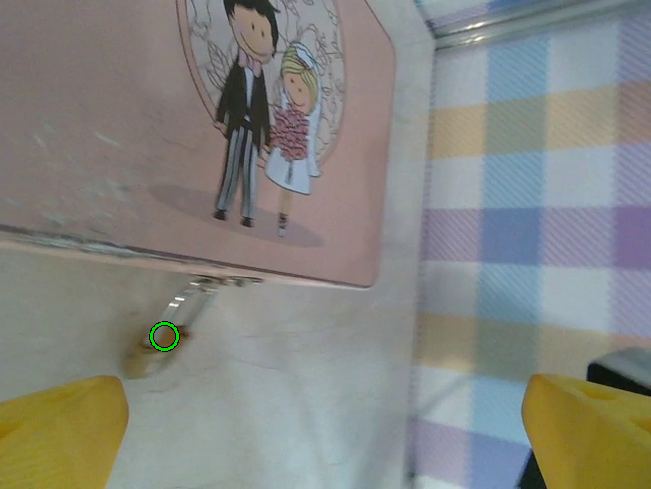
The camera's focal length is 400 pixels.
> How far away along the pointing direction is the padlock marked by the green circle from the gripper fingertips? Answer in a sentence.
That'd be 9.6 cm.
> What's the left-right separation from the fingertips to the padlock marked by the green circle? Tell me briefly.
Close to 8.1 cm to the left.
